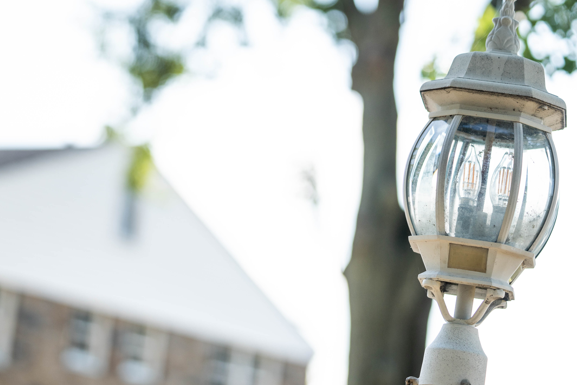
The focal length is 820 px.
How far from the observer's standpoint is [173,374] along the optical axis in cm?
1941

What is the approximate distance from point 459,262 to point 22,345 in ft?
54.0

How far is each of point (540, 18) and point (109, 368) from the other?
15.2 metres

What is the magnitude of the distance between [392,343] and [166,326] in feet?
46.4

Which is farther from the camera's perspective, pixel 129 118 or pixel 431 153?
pixel 129 118

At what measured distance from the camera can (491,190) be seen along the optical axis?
2157 mm

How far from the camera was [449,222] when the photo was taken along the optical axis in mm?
2193

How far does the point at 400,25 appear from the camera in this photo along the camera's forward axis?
276 inches

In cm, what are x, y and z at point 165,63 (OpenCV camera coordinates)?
(-144, -152, 962)

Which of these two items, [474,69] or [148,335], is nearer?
[474,69]

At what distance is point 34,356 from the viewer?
1733cm

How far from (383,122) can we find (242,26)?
3.32 meters

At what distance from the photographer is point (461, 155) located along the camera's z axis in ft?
7.20

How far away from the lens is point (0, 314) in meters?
17.3

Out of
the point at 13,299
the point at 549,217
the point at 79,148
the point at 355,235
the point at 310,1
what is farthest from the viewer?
the point at 79,148

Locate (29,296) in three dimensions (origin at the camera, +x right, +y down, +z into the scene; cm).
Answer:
(-561, 225, 1763)

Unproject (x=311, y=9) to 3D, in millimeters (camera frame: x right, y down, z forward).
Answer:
(250, -1998, 8977)

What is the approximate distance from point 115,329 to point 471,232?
57.4 feet

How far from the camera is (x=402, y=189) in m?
2.36

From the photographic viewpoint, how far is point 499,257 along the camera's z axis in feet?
7.21

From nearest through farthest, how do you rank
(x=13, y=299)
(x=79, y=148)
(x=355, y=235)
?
(x=355, y=235) → (x=13, y=299) → (x=79, y=148)

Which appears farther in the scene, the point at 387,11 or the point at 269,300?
the point at 269,300

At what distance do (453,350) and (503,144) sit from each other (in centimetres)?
57
